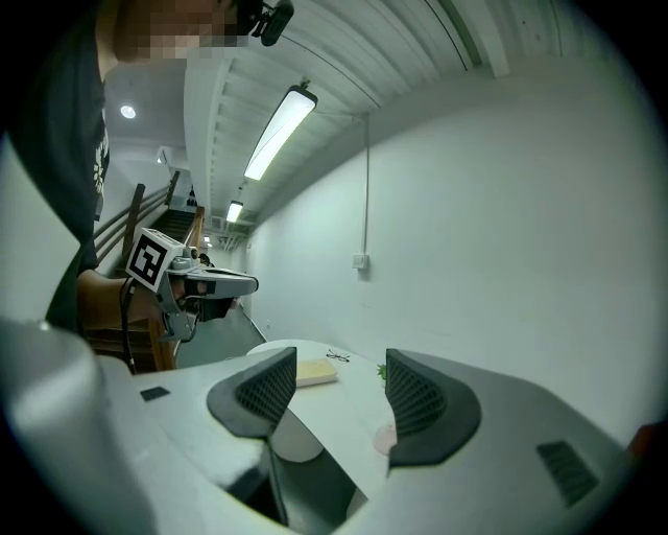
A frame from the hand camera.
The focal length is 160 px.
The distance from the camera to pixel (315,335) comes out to 51.0 inches.
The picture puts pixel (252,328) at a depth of 123.0 inches.
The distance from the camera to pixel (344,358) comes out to 34.0 inches.
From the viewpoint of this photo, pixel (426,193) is 27.3 inches away.
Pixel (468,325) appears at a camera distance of 20.1 inches.
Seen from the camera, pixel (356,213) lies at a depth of 41.8 inches.
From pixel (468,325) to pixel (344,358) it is 26.5 inches.
